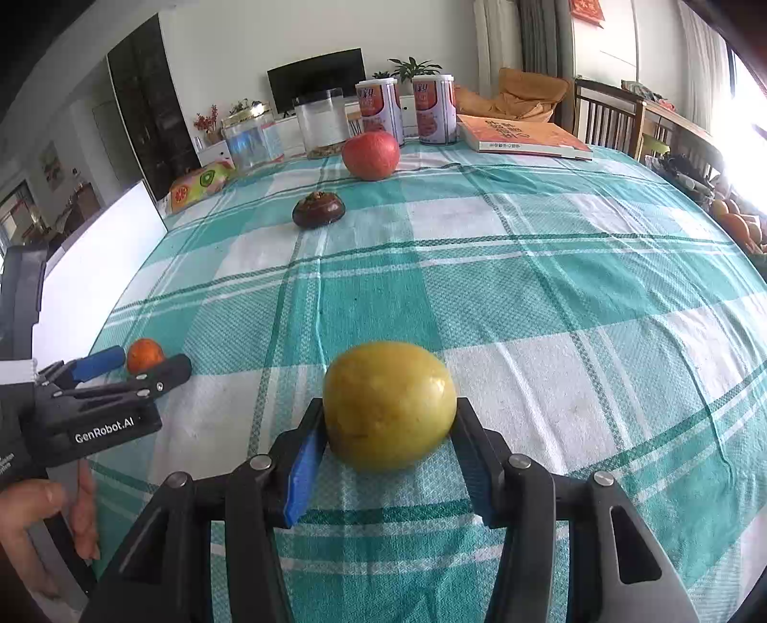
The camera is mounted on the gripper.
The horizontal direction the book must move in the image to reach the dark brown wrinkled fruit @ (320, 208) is left.
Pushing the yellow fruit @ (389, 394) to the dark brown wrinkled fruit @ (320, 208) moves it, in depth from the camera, farther
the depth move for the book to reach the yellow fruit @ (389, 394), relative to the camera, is closer
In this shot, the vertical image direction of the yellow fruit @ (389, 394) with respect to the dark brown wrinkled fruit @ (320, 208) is down.
